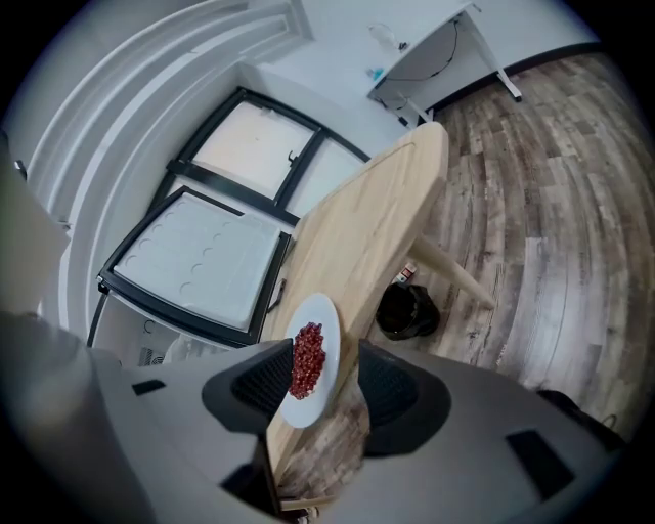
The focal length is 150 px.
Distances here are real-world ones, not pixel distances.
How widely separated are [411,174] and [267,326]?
1.587ft

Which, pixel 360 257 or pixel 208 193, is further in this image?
pixel 208 193

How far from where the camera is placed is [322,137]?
114.6 centimetres

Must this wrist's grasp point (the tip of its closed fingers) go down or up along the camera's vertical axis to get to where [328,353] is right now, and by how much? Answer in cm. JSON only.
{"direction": "down", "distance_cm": 3.0}

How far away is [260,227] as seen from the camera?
1.562 feet

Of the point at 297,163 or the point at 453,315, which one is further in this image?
the point at 297,163

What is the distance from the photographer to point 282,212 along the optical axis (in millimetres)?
1043

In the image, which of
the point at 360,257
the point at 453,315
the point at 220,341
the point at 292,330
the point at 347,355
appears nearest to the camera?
the point at 347,355

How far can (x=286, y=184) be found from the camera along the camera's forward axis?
3.453ft

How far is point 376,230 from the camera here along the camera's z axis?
0.157 meters

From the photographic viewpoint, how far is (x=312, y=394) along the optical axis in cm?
12.3

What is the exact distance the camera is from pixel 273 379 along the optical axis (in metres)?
0.071

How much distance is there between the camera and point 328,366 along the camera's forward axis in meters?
0.125

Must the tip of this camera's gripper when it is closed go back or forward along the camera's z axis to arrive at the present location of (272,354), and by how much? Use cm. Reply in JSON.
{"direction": "back", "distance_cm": 3.6}

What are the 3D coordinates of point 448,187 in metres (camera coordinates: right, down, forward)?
(0.864, -0.551, 0.863)

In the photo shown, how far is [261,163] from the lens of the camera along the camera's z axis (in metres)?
0.999

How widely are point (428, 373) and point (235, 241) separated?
51.6cm

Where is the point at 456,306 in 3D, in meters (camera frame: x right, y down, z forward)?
(0.635, 0.201, 0.612)

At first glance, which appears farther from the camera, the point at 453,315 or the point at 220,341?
the point at 453,315

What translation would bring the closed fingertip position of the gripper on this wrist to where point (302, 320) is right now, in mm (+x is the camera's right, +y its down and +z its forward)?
(-27, 24, 100)

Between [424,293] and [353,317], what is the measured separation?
597mm

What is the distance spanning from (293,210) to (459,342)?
1.282 meters

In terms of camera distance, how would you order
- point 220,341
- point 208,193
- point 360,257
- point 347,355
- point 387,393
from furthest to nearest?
point 208,193, point 220,341, point 360,257, point 347,355, point 387,393

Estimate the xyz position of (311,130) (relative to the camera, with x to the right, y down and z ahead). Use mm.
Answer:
(-136, -1203, 1118)

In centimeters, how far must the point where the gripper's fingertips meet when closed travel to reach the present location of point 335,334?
3.2

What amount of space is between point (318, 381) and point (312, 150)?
1473 millimetres

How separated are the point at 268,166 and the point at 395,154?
116.5cm
